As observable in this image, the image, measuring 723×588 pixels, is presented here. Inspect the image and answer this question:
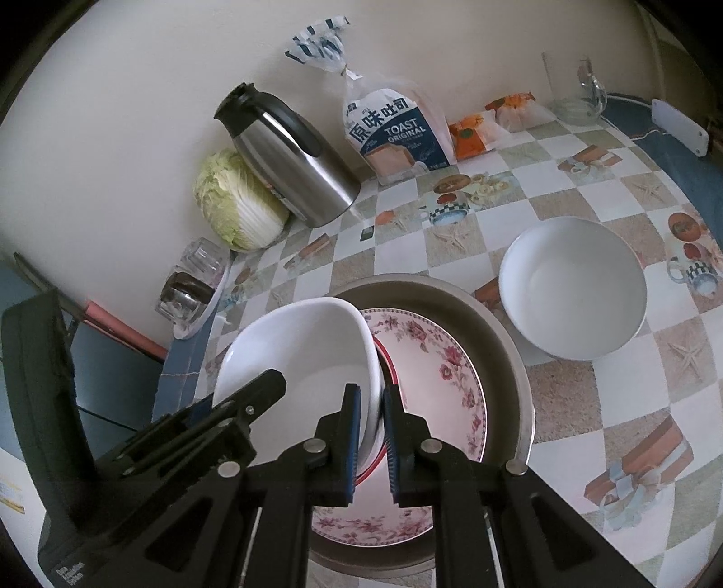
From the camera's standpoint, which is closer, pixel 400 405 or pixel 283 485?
pixel 283 485

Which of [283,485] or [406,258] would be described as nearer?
[283,485]

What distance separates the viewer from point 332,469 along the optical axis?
72 mm

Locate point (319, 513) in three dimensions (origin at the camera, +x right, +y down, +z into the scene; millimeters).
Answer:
(-36, 149, 173)

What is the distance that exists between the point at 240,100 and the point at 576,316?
47.1 cm

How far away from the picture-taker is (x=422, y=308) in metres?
0.207

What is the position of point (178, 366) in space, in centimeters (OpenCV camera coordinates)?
(-45.0, 11.5, 54.7)

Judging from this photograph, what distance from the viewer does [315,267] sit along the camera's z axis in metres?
0.400

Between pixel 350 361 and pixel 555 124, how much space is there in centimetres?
46.1

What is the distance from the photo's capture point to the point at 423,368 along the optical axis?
0.205 m

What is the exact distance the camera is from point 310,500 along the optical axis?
2.42 inches

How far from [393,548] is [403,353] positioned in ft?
0.483

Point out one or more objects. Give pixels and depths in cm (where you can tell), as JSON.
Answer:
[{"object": "dish", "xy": [294, 358], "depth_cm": 18.1}, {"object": "white round bowl", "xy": [574, 285], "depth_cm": 17.1}, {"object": "floral plate", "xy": [434, 362], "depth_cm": 20.0}, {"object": "glass mug", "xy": [574, 91]}]

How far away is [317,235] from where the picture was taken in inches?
17.56

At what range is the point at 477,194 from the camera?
0.297 meters

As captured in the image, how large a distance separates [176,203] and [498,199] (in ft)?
2.337

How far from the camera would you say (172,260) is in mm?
728

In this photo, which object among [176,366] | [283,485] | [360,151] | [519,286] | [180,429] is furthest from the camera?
[176,366]
